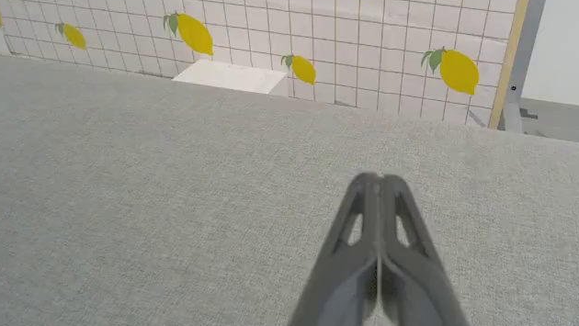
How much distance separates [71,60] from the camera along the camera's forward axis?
1.25 meters

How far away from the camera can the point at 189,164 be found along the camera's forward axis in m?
0.38

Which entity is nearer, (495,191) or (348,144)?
(495,191)

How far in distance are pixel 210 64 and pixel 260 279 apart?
871mm

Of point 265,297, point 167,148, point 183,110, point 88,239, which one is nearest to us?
point 265,297

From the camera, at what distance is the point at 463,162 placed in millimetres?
366

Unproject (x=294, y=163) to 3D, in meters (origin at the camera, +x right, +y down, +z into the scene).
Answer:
(0.005, 0.001, 0.370)

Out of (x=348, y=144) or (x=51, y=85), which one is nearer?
(x=348, y=144)

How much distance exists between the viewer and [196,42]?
3.532ft

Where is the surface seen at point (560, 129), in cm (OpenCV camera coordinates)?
(65.7, -8.1, 102.2)

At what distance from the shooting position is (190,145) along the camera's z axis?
0.40 m

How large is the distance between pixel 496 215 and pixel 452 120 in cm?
65.8

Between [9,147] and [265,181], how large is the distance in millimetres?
221

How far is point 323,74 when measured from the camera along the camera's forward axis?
1.00 m

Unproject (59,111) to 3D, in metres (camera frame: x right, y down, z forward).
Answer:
(-0.214, -0.049, 0.462)

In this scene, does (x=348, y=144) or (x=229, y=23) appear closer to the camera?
(x=348, y=144)

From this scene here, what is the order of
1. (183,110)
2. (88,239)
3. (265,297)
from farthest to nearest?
(183,110) → (88,239) → (265,297)

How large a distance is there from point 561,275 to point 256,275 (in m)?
0.19

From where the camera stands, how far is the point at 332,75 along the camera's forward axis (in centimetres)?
98.9

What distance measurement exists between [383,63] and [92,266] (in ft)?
2.47

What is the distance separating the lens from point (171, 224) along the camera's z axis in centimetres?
32.0

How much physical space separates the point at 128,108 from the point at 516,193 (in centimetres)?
36.0

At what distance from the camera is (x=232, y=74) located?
3.395 feet
